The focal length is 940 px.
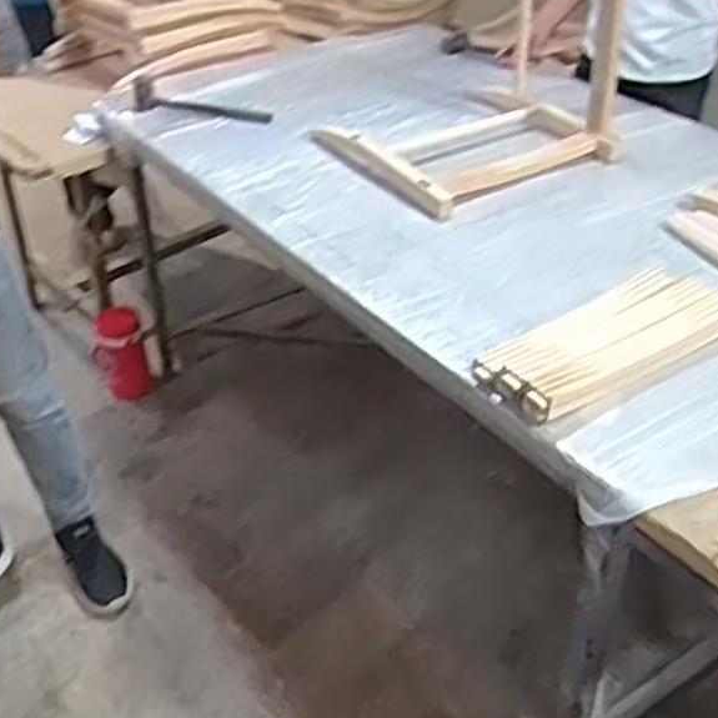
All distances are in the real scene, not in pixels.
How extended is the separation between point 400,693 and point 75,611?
669mm

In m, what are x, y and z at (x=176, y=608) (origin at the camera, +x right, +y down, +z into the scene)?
(-0.371, 0.505, 1.933)

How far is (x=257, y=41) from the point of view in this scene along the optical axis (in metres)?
2.330

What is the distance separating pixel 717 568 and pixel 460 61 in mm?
1522

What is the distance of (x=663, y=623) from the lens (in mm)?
1928

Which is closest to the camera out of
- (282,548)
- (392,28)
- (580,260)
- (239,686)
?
(580,260)

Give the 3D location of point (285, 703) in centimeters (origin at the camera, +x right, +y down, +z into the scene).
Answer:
(-13.5, 62.2, 174.3)

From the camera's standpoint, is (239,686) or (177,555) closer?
(239,686)

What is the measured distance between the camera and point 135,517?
2126mm

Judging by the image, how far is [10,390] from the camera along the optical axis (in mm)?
1685

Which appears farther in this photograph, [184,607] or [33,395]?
[184,607]

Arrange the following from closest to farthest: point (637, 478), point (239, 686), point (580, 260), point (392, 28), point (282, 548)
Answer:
point (637, 478) < point (580, 260) < point (239, 686) < point (282, 548) < point (392, 28)

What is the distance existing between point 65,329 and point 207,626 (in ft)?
4.243

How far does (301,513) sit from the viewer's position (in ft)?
6.713

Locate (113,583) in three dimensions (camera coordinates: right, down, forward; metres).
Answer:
(-0.506, 0.461, 1.949)

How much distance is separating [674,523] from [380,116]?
43.67 inches

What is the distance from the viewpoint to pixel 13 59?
2539mm

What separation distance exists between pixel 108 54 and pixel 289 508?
1.303m

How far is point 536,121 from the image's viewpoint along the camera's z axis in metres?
1.889

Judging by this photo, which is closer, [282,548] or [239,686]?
[239,686]

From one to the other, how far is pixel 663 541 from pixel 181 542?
1241mm

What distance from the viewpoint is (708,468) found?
1178mm

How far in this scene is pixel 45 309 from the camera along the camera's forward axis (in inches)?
111.21
